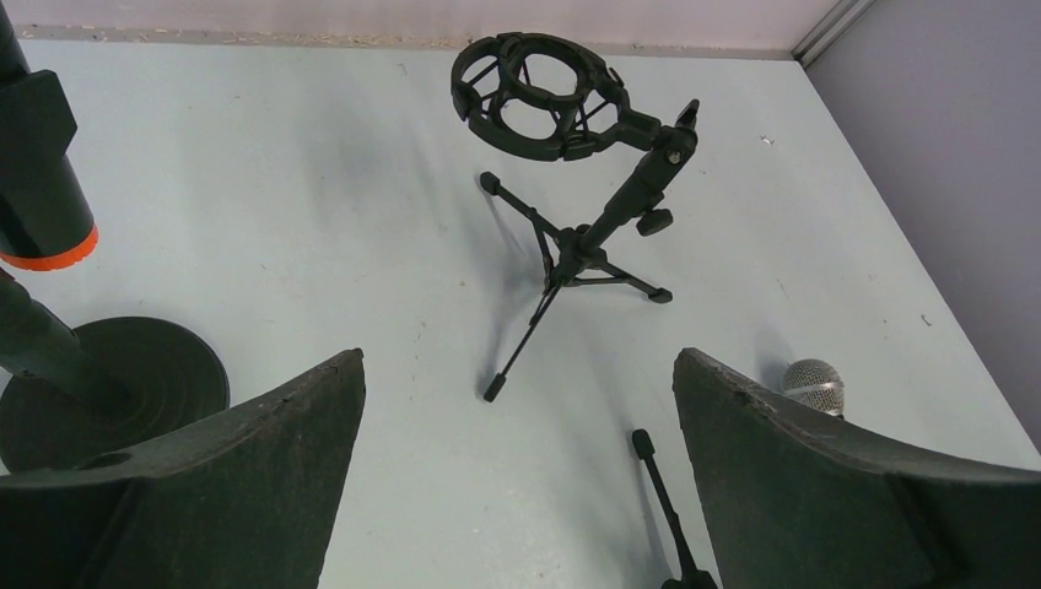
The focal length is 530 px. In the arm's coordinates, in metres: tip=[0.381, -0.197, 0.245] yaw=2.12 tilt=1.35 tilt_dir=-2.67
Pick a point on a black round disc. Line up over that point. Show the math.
Black round disc: pixel (150, 352)
Spot straight below the gripper: (406, 476)
Gap right in the image ≈ -0.163 m
Gap up in the image ≈ 0.063 m
Image right, in the arm's axes = (cos(yaw), sin(yaw)) = (cos(2.12), sin(2.12)) = (-0.522, 0.853)
Image up, in the arm's axes = (-sin(yaw), cos(yaw)) = (-0.853, -0.522)
Move = gap right · image right + gap up · image up = -0.163 · (-0.522, 0.853) + 0.063 · (-0.853, -0.522) = (0.031, -0.172) m
Goal = tip + move = (0.381, -0.197) + (0.031, -0.172) = (0.412, -0.369) m
Distance to move = √(0.031² + (-0.172)²) = 0.175 m
Already lined up (within 0.02 m)? 0.175 ≥ 0.02, so no
